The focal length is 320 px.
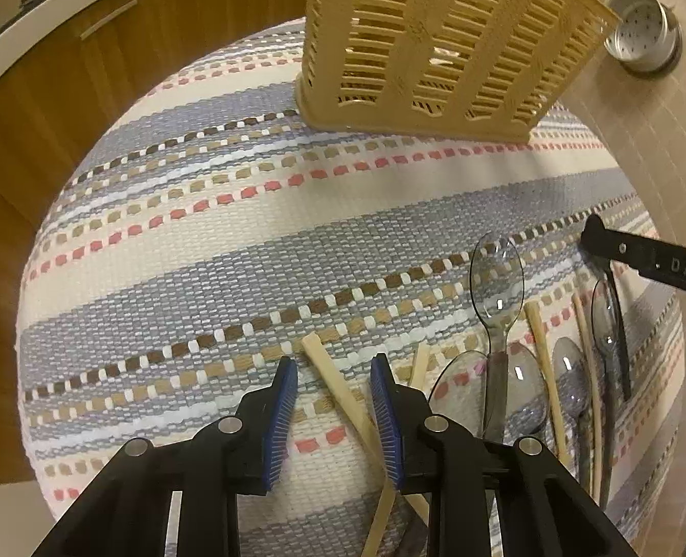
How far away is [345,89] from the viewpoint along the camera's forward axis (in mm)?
156

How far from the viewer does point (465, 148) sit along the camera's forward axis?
19.7 centimetres

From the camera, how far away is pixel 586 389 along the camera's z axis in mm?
148

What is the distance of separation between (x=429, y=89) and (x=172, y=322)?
0.613 ft

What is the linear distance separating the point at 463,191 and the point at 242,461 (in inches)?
7.21

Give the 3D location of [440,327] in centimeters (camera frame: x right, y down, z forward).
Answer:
(4.7, 2.4, 14.7)

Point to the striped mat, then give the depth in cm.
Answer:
[233,236], 14.8 cm

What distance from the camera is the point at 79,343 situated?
11.5 cm

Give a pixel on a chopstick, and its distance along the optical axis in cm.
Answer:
(336, 385), 12.9 cm

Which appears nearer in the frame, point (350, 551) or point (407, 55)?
point (350, 551)

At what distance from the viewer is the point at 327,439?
122 millimetres

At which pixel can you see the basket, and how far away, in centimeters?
[438,47], 12.8 centimeters

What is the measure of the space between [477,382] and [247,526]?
0.421 ft

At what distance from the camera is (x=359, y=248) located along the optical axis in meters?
0.155

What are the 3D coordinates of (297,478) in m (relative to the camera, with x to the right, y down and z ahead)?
(-0.019, 0.085, 0.113)

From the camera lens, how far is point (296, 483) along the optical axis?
0.112 meters

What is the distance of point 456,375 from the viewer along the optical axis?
0.458 feet

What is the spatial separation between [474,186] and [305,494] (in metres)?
0.197

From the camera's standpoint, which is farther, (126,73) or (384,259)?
(126,73)

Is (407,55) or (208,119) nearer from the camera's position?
(407,55)
